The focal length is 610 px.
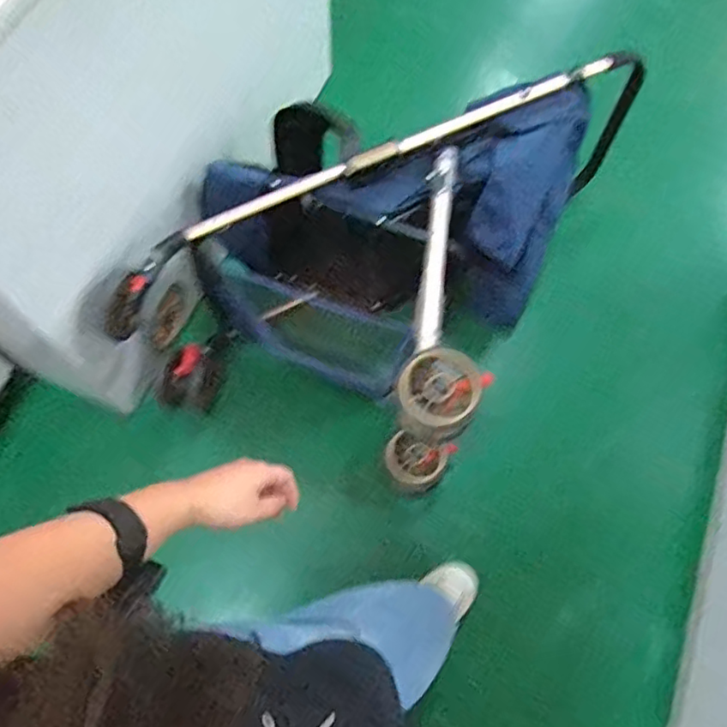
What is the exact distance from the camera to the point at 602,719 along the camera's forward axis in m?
1.35

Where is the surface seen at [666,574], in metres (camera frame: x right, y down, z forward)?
(0.695, 0.484, 1.405)

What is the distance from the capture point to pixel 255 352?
164.1cm

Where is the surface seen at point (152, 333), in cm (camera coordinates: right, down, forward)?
(-41.5, -6.0, 120.4)

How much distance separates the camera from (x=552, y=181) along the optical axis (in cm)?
143.0

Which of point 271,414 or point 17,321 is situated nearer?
point 17,321

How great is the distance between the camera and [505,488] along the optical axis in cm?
160.3

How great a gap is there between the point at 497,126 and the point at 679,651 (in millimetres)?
1224

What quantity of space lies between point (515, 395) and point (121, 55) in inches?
46.89

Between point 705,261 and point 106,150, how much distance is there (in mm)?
1674

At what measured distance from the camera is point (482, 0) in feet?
7.79

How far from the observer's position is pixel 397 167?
1285 mm

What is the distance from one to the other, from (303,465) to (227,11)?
102.8 centimetres

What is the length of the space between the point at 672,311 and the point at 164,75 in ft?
4.79

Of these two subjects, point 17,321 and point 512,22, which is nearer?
point 17,321

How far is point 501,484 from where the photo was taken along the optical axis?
5.279ft

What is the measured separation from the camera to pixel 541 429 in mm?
1621

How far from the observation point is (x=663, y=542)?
143.1 cm

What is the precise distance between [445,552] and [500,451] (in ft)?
0.98

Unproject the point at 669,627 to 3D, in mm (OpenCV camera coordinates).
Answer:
(688, 595, 1380)

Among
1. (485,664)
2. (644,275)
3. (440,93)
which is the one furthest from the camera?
(440,93)

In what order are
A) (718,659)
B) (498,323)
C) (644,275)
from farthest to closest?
(644,275) > (498,323) > (718,659)

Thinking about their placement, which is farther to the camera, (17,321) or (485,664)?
(485,664)
